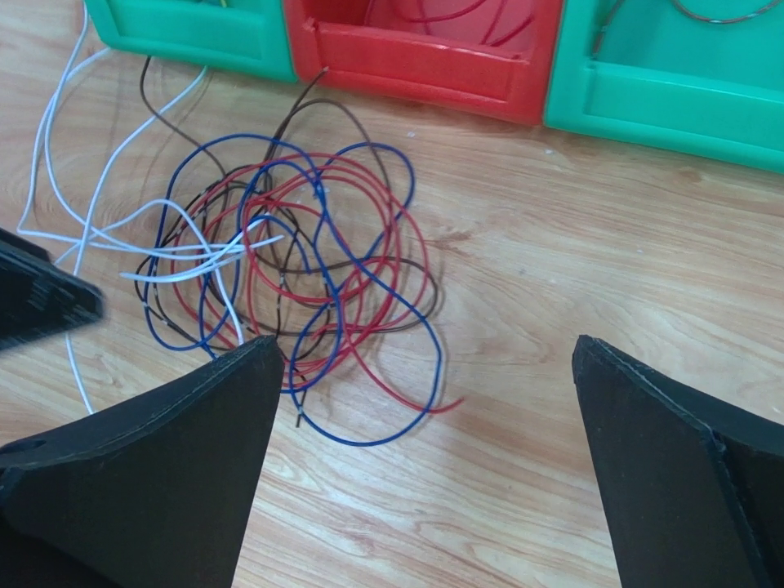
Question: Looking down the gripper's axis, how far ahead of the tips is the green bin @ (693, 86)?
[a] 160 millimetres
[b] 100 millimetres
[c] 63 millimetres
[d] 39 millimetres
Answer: b

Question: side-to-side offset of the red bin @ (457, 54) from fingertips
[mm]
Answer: Right: 13 millimetres

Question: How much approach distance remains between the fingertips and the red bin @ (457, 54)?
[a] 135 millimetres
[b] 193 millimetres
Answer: a

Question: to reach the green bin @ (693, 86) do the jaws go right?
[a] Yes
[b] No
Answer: a

